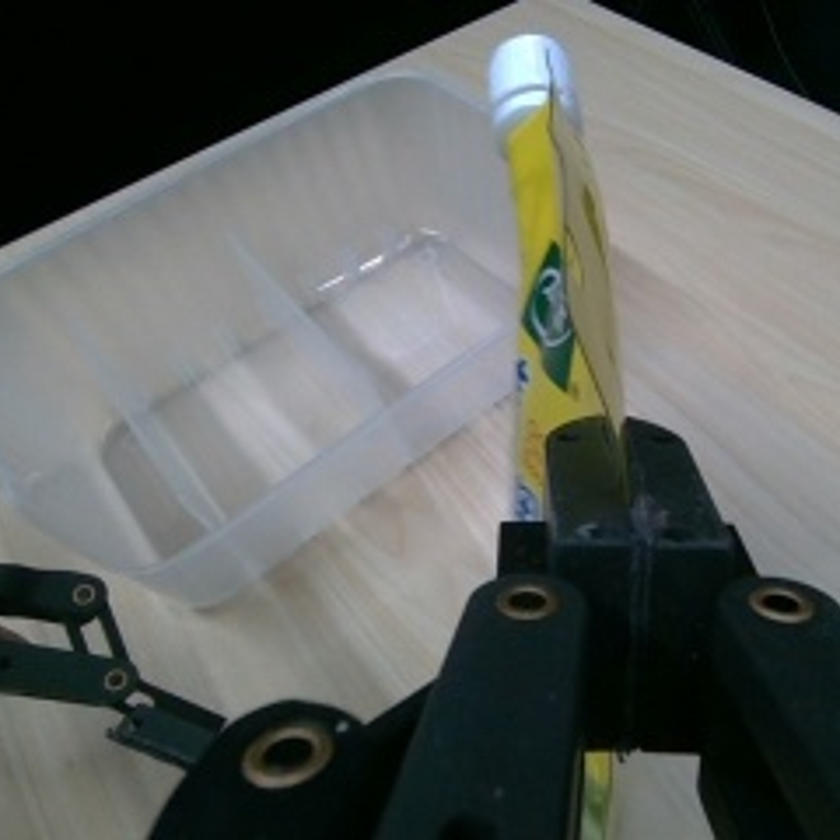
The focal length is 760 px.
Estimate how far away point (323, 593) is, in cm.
30.3
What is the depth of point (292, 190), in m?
0.364
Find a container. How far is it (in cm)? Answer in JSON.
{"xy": [229, 355], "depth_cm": 38.5}
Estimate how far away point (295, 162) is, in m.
0.359
